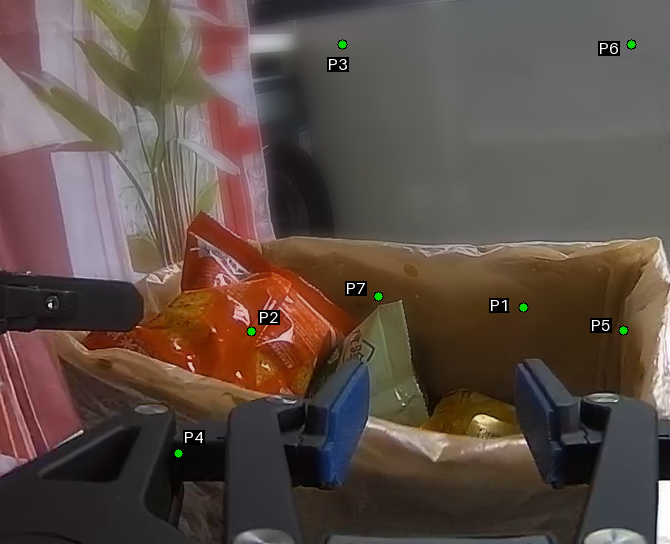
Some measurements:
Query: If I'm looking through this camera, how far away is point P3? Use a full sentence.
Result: From the lens, point P3 is about 149.6 cm away.
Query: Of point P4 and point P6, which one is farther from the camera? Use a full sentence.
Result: Depth comparison of point P6 and point P4: the farther is point P6.
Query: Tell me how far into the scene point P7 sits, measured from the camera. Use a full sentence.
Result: The camera sees point P7 at a depth of 39.3 cm.
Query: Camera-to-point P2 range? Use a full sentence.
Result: The range from the camera to point P2 is 32.1 cm.
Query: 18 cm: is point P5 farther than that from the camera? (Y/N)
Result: Y
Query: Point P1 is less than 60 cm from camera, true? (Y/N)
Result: Y
